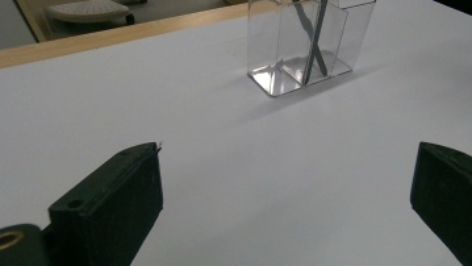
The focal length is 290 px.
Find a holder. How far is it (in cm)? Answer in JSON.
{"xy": [308, 26], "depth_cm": 27.1}
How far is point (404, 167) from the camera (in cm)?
25.4
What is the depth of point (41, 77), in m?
0.321
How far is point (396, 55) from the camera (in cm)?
39.4
